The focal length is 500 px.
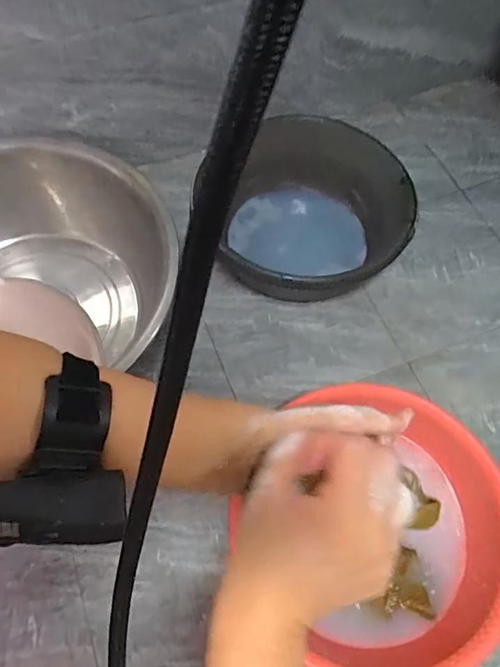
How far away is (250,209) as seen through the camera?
1.118 meters

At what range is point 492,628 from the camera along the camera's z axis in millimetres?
597

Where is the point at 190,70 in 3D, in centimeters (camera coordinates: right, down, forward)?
(-13.6, -60.1, 113.4)

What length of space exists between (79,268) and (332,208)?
1.815ft

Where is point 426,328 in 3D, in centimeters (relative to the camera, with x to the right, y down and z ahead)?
(34.1, -0.9, 96.0)

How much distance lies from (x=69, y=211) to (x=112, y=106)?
267 millimetres

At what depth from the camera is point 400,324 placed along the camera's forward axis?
96.2 cm

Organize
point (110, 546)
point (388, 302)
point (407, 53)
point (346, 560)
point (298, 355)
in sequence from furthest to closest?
point (407, 53), point (388, 302), point (298, 355), point (110, 546), point (346, 560)

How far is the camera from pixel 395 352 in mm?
908

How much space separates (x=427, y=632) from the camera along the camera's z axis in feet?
2.138

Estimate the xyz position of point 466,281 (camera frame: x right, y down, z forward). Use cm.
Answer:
(43.8, -10.5, 100.5)

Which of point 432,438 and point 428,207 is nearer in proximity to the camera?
point 432,438

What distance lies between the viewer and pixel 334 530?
0.238 m

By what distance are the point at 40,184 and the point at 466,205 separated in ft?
2.999

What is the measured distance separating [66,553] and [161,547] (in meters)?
0.145

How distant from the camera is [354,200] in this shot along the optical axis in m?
1.042

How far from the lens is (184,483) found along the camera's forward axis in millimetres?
302

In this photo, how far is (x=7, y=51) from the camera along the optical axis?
92.5cm

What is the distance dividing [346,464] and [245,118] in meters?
1.202

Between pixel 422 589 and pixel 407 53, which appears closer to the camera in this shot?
pixel 422 589

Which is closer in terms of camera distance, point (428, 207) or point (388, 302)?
point (388, 302)

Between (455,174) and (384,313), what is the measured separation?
0.433 metres

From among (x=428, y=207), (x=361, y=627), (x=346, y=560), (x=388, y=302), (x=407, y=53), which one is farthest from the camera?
(x=407, y=53)
